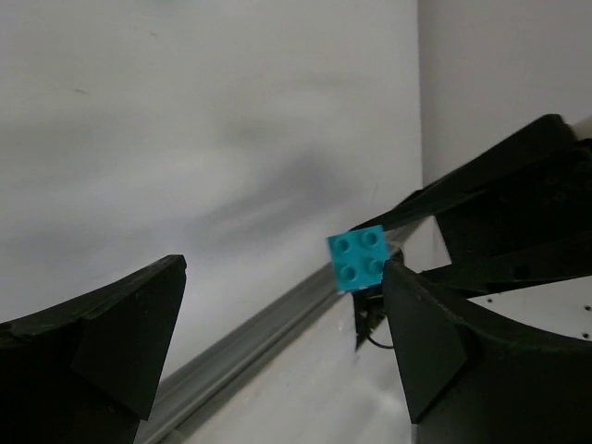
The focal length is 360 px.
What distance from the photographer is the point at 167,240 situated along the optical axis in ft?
1.005

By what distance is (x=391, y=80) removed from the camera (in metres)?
0.632

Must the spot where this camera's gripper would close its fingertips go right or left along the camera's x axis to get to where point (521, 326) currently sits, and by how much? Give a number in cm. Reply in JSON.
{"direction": "right", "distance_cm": 5.6}

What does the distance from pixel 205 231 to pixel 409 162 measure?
515 mm

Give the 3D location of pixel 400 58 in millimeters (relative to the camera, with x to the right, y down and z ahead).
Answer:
(190, -302, 653)

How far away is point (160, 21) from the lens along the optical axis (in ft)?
0.934

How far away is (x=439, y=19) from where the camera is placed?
0.723 metres

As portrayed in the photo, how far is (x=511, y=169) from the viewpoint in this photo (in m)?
0.191

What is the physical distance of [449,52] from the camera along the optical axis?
2.397ft

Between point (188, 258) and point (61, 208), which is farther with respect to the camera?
point (188, 258)

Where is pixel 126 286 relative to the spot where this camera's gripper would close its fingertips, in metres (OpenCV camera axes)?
(-0.044, 0.001, -0.043)

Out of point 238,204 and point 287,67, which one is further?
point 287,67

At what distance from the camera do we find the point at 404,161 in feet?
2.310

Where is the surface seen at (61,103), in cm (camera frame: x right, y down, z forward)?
(-15.3, -8.0, 23.5)

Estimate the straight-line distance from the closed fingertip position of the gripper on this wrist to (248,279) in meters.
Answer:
0.247

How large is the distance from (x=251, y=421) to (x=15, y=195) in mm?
324

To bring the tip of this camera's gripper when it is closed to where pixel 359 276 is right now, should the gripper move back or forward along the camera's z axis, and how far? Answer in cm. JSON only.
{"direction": "forward", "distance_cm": 5.2}

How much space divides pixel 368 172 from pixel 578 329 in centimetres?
55.1

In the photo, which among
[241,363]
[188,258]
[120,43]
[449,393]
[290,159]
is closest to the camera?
[449,393]

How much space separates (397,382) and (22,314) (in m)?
0.734

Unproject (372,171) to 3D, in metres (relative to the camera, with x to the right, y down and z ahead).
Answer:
(0.126, -0.089, 0.599)

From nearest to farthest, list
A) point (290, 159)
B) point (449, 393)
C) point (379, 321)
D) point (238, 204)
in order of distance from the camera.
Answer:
point (449, 393), point (238, 204), point (290, 159), point (379, 321)

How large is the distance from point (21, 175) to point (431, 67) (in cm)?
76.6

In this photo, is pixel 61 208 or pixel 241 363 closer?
pixel 61 208

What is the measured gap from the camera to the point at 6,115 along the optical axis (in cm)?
21.3

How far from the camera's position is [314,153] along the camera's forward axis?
0.464m

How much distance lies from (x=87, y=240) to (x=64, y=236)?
15 mm
